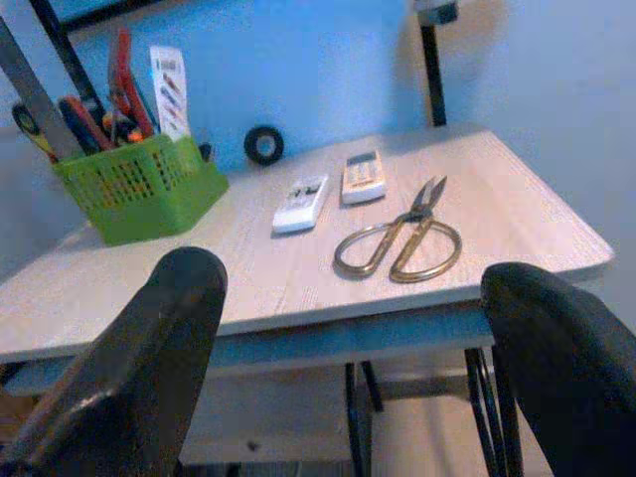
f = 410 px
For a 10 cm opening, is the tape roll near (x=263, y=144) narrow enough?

Yep

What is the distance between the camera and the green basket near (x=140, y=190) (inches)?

About 19.1 in

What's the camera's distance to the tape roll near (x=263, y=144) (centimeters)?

About 68.5 cm

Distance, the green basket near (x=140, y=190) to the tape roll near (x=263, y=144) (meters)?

About 0.253 m

